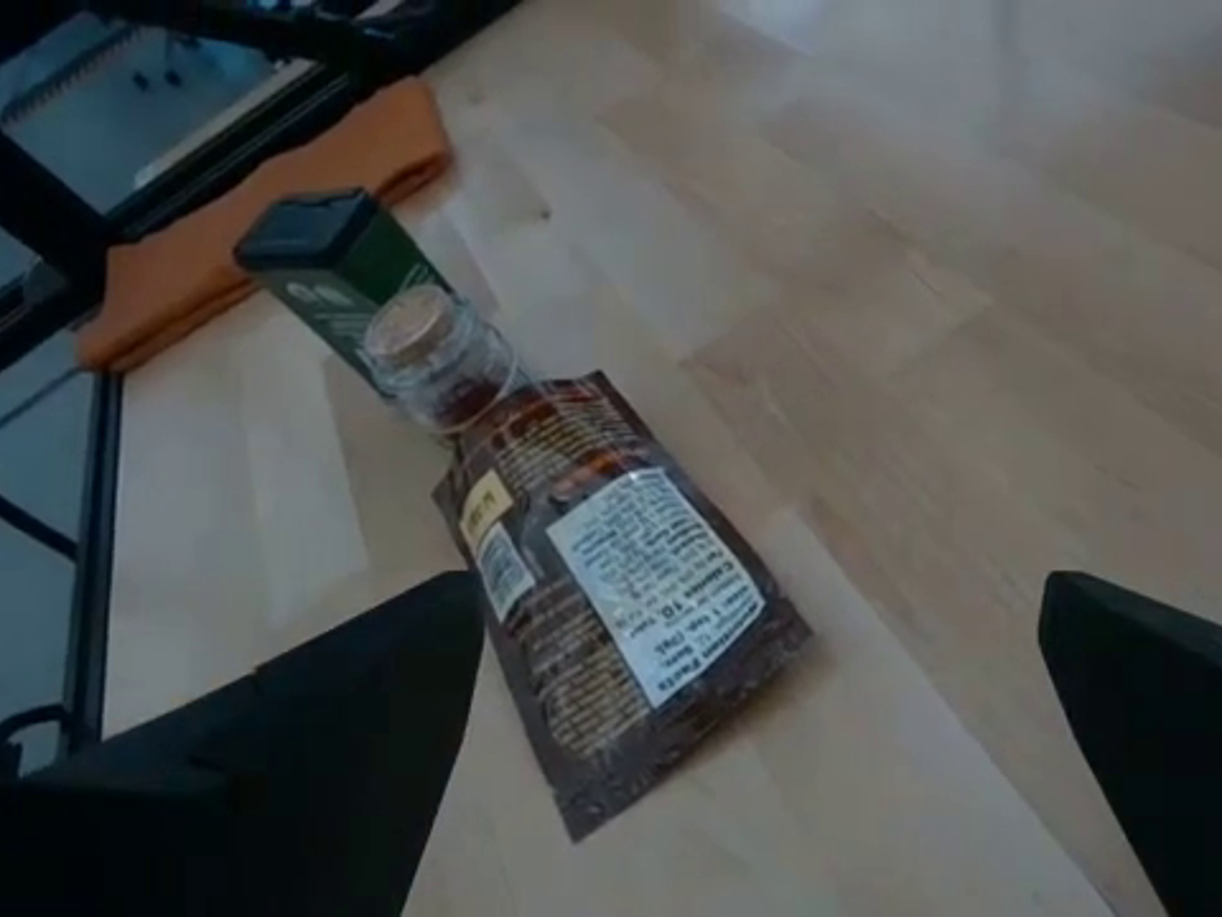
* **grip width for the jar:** 0.05 meters
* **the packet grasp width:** 0.07 meters
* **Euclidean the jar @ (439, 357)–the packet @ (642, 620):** 0.10 meters
